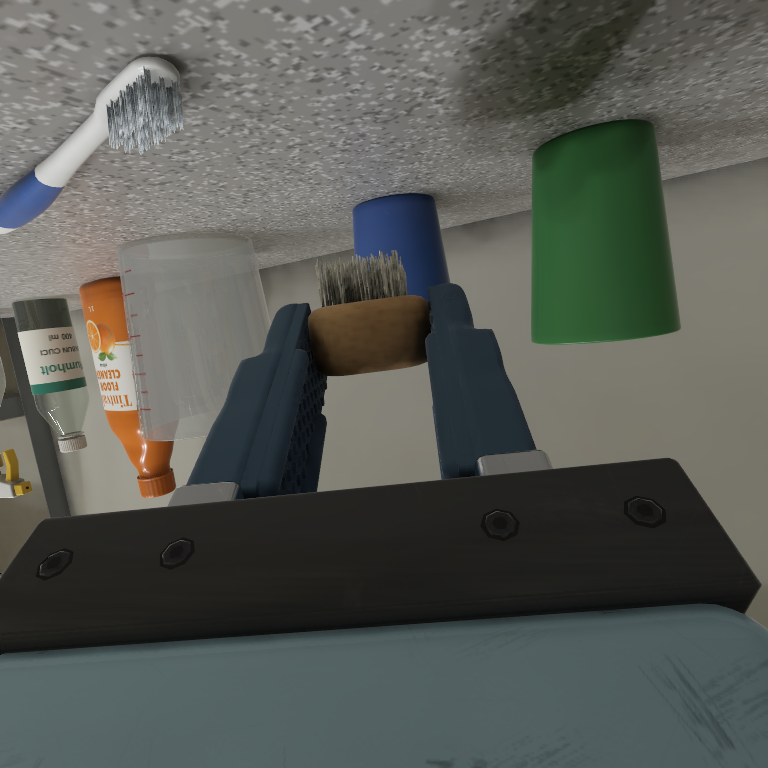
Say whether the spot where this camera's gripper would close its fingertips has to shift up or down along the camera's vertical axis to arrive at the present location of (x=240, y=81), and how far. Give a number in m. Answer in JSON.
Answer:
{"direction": "up", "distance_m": 0.074}

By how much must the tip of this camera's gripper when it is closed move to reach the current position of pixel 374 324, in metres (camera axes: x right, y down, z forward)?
(0.000, 0.000, -0.025)

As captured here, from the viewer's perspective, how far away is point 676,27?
14.3cm

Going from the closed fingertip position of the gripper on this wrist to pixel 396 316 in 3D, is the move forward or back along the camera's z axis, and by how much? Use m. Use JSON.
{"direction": "back", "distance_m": 0.025}

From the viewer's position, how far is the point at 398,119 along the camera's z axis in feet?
0.608

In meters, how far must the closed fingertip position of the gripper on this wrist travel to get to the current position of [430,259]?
0.174

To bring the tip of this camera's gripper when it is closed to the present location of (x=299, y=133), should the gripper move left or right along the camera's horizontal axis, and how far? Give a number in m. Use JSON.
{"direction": "left", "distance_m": 0.030}

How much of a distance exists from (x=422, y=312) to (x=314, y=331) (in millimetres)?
31

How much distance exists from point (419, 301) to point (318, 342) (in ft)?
0.100

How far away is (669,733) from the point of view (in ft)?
0.133

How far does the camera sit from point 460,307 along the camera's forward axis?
128mm

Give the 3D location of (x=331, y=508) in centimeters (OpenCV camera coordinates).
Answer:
(-0.7, 1.7, 6.7)

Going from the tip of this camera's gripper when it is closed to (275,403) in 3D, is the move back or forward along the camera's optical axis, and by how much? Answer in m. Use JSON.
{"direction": "back", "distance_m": 0.047}

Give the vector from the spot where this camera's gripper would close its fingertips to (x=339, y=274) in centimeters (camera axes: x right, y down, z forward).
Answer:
(-1.0, -1.5, -1.7)

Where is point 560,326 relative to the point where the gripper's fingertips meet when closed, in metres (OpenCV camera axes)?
(0.092, -0.012, 0.086)

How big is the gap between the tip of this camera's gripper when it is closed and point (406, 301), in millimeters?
26

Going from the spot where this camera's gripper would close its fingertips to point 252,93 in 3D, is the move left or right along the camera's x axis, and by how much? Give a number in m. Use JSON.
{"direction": "left", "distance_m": 0.039}

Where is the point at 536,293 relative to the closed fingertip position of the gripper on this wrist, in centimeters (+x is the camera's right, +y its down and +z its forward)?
(8.4, -3.2, 10.1)

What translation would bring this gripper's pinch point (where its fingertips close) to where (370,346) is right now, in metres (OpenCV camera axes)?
(-0.001, 0.006, -0.024)

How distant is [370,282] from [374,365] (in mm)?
40
